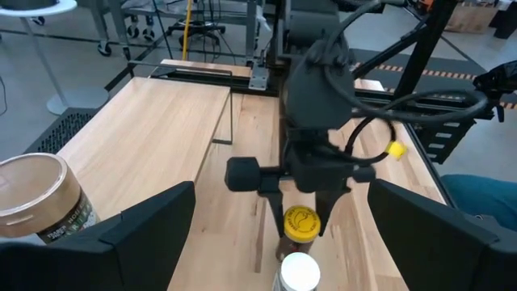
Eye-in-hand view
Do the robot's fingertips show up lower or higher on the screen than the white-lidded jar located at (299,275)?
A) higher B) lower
A
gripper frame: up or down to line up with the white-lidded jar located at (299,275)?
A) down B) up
A
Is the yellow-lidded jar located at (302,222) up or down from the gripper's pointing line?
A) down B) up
A
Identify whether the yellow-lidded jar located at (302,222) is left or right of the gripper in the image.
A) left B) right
B
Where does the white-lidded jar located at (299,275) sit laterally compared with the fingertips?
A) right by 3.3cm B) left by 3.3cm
A
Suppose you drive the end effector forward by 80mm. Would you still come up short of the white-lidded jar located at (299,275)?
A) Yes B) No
A
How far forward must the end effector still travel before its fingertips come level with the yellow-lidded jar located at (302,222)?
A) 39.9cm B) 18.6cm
B
